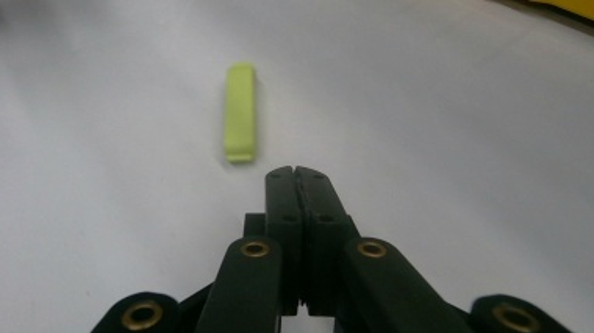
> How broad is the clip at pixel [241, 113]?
15 millimeters
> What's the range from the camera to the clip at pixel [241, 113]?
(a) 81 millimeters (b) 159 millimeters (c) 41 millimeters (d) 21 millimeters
b
